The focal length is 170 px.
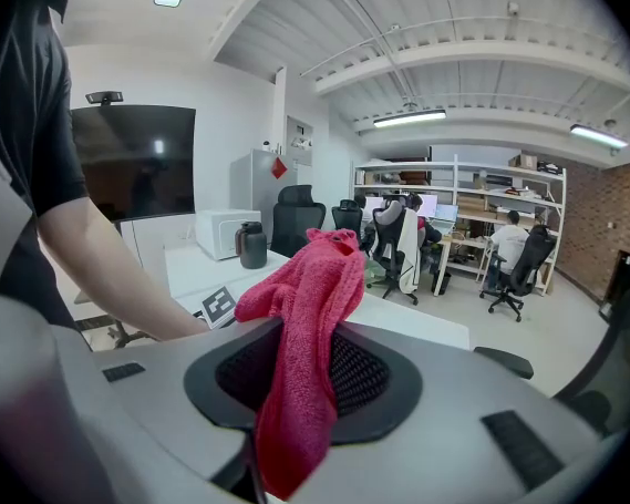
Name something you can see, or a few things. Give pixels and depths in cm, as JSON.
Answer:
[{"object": "cloth", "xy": [306, 310], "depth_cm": 9.8}]

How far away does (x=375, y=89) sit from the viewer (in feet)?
5.84

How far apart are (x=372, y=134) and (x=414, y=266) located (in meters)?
3.20

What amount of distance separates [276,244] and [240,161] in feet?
2.80

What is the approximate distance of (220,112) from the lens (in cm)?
127.5

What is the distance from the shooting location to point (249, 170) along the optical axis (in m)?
1.25

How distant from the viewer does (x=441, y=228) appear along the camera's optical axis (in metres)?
1.98

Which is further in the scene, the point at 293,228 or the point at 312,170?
the point at 312,170

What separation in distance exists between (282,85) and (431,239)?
8.441ft

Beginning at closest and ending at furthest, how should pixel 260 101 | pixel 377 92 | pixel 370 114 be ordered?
1. pixel 260 101
2. pixel 377 92
3. pixel 370 114

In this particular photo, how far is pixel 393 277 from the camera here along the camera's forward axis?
1.87 meters

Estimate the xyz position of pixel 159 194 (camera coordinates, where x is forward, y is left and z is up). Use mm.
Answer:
(743, 938, 332)

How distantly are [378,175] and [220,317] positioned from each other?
149.05 inches

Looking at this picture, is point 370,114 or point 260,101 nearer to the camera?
point 260,101

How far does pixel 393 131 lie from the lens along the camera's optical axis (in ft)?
9.28

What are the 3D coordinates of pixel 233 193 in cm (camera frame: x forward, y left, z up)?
(156.7, 85.7, 60.7)

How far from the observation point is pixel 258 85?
143.8 cm

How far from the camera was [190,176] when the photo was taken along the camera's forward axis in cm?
84.8
